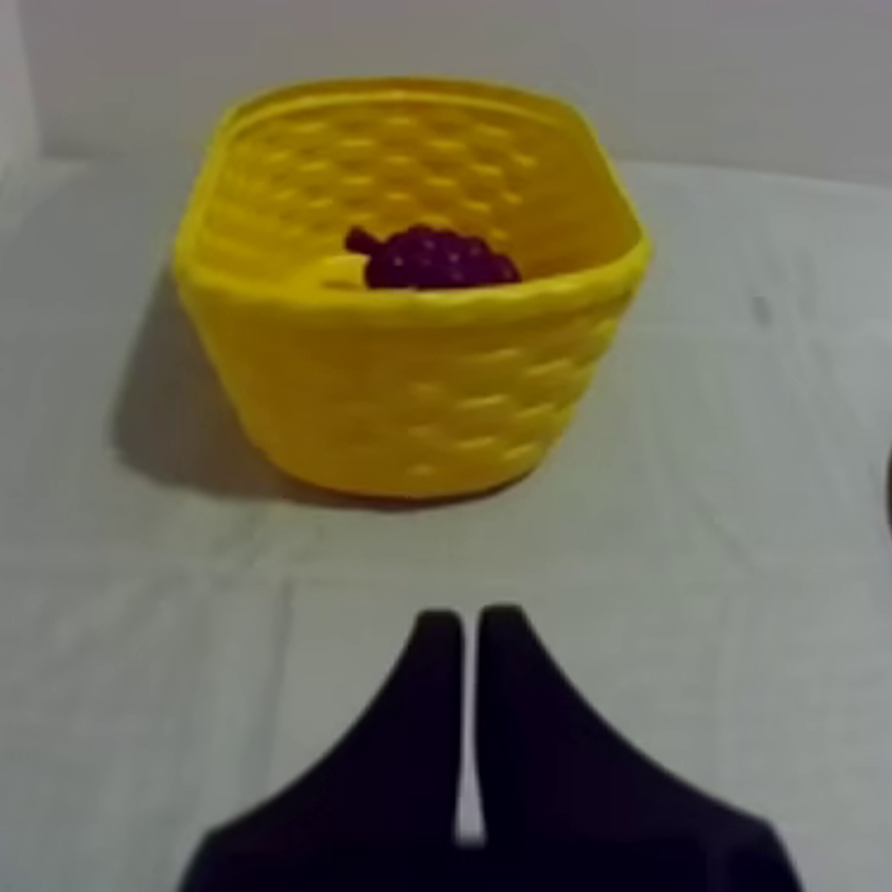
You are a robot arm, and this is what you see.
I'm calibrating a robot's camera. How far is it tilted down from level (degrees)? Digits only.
42
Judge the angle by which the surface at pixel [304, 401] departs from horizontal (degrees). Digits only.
81
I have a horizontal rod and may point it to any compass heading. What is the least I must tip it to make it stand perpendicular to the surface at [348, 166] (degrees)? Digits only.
6
